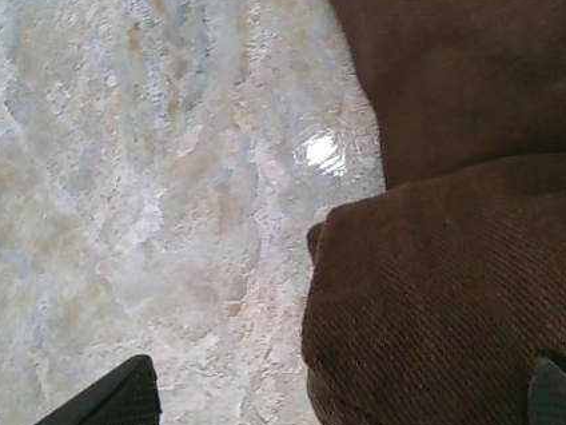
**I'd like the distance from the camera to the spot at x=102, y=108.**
~240 mm

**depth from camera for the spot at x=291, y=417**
~245 mm

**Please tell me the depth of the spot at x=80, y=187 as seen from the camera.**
~255 mm

